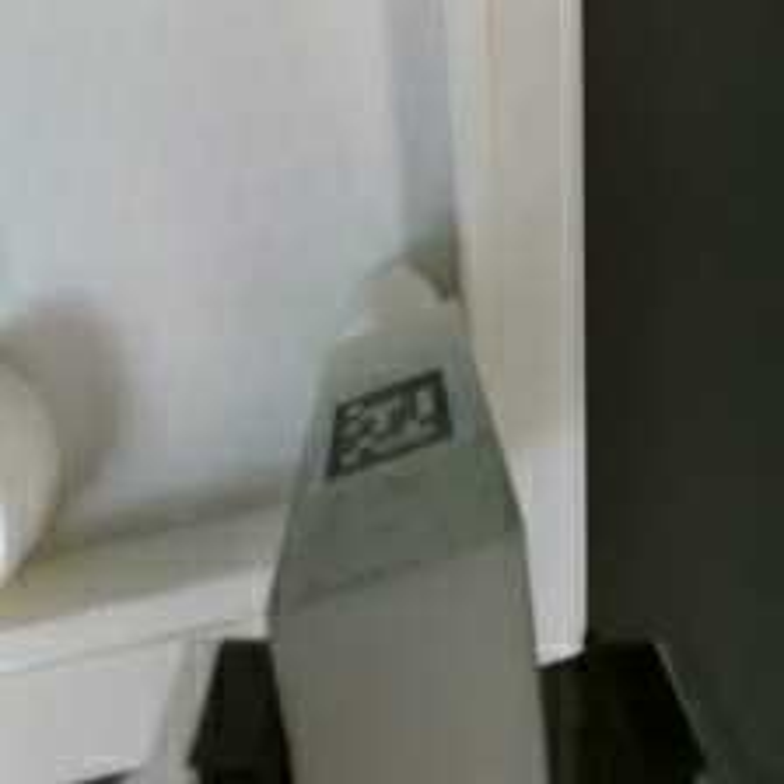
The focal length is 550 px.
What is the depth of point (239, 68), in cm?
14.7
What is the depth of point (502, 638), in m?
0.063
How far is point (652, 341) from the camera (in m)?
0.168
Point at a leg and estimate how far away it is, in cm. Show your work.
Location: (404, 526)
Endpoints: (276, 564), (524, 540)
Size in the image = sqrt((524 - 276)^2 + (564 - 540)^2) = 249 px
True size ≈ 3.2 cm
Depth = focal length * true size / size in the image = 550 * 3.2 / 249 = 7.1 cm
